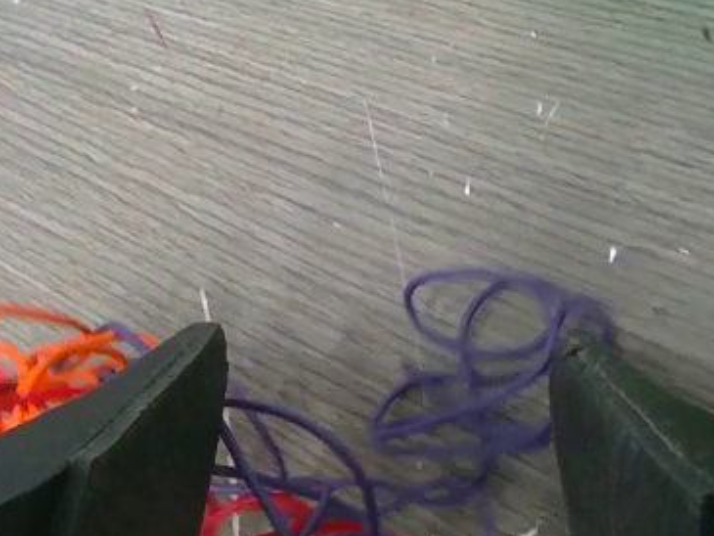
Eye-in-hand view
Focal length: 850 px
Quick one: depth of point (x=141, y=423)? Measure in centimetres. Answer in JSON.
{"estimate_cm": 10.4}
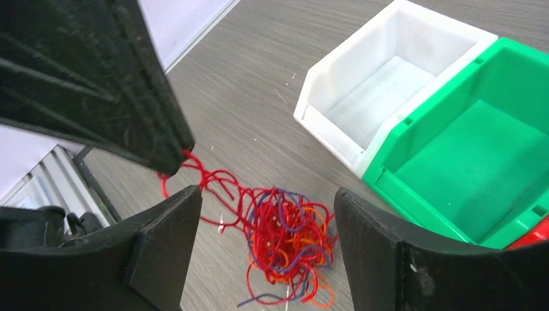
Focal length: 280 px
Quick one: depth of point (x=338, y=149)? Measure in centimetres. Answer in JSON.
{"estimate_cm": 31.1}
